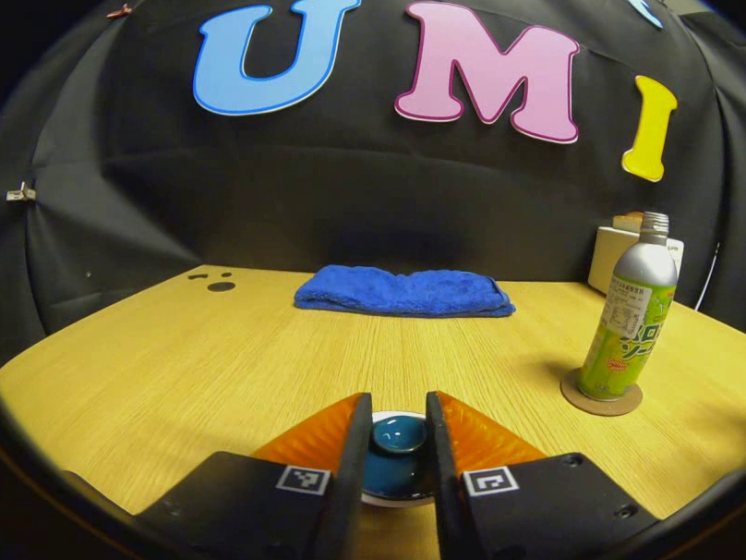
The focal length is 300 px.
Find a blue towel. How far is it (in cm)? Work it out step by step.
Location: (436, 294)
Endpoints: (300, 288), (508, 296)
Apparent span = sqrt((508 - 300)^2 + (296 - 288)^2) = 208 px
True span: about 34.6 cm
Depth = focal length * true span / apparent span = 300 * 34.6 / 208 = 49.9 cm
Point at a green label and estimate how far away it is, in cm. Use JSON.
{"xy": [637, 305], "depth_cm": 18.4}
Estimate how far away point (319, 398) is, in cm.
23.1
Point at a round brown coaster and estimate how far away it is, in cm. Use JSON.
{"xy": [625, 405], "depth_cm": 19.4}
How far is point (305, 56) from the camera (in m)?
0.42
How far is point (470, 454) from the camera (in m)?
0.08
